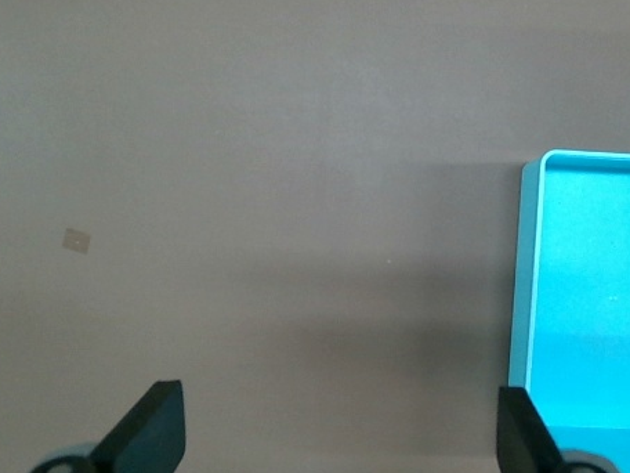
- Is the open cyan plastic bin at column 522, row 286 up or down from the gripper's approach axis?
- down
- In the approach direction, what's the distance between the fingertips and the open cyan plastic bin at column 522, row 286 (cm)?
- 38.3 cm
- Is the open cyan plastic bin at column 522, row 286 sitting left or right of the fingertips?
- right
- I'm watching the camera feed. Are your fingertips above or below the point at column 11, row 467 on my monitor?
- above
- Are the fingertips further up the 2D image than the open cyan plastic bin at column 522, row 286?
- no
